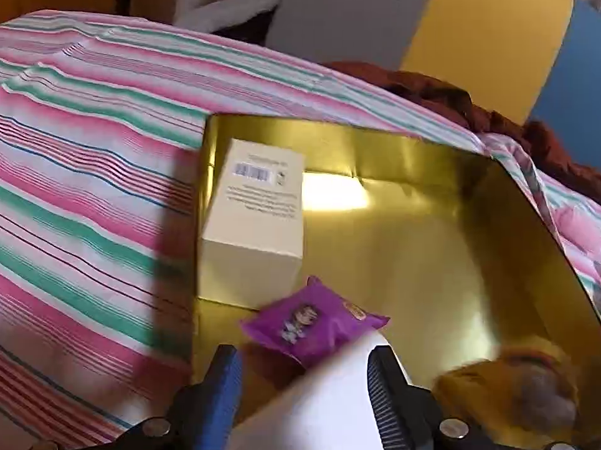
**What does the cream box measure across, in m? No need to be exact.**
About 0.05 m.

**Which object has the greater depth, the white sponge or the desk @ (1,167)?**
The desk.

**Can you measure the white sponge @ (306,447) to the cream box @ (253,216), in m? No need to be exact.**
About 0.12 m.

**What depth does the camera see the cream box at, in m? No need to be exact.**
About 0.20 m.

